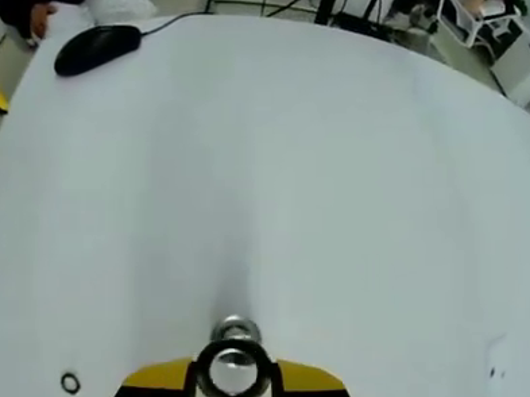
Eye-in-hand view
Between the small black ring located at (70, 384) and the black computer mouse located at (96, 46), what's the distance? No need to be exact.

344mm

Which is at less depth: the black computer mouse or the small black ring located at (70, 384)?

The small black ring

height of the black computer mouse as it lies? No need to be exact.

31mm

